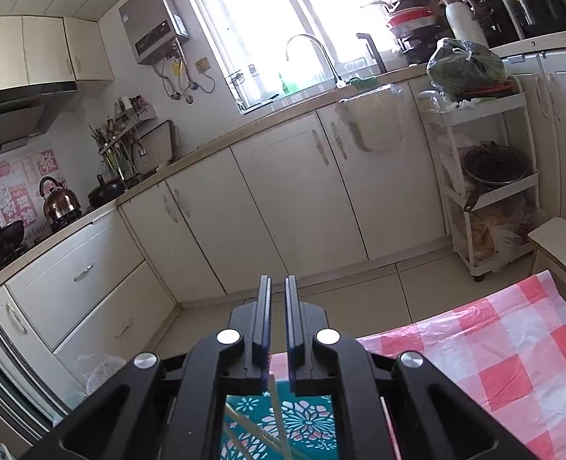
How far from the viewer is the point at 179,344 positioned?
1.217 m

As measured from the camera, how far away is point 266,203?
110.3 cm

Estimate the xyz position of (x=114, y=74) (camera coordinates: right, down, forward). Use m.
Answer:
(-1.252, -1.143, 1.442)

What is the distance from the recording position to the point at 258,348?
76 millimetres

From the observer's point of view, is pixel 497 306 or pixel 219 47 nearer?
pixel 497 306

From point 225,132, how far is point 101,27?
1511 mm

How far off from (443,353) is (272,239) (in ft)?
3.127

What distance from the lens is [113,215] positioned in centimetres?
121.5

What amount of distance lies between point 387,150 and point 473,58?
1.592 ft

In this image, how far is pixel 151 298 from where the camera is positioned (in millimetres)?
1313

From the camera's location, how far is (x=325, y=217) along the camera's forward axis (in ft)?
3.545

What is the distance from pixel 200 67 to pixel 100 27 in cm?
113.6

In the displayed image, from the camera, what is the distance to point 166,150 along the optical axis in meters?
1.531

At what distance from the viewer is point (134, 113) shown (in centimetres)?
144.2

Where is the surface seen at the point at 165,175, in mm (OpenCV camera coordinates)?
(-540, -248, 1128)

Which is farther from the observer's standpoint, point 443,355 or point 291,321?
point 443,355

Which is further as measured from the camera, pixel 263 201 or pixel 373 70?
pixel 373 70

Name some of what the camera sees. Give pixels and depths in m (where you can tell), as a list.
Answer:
- chopstick [281,428]
- white rack [506,192]: 0.638 m
